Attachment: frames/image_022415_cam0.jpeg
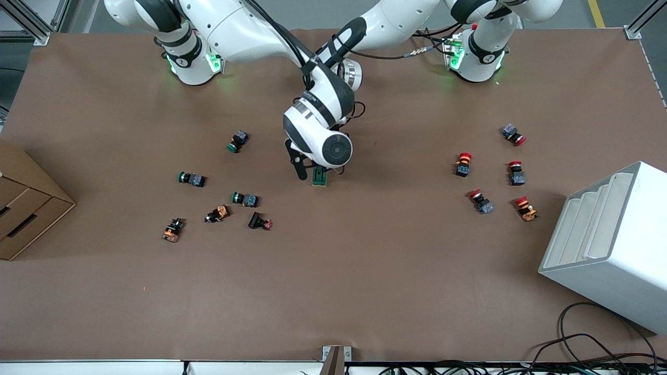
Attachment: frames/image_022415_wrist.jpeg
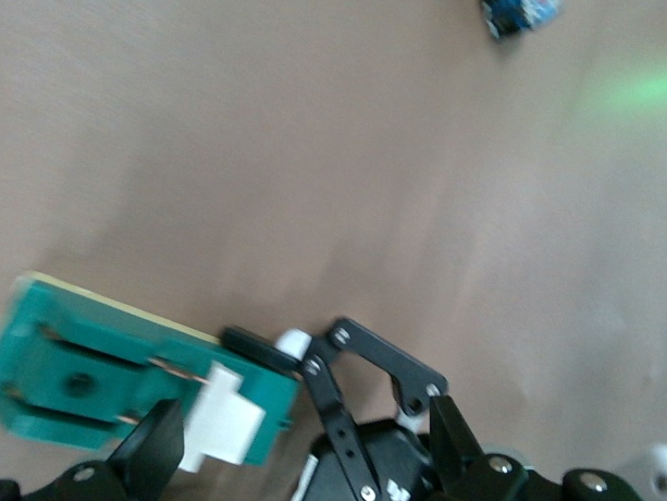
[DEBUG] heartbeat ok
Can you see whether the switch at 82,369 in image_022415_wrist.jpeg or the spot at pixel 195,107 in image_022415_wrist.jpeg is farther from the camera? The spot at pixel 195,107 in image_022415_wrist.jpeg
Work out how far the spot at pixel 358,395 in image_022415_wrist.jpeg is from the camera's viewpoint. Approximately 253 mm
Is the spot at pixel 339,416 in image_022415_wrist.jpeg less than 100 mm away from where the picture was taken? No
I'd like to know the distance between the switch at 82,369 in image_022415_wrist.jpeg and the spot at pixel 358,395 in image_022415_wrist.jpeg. Approximately 158 mm
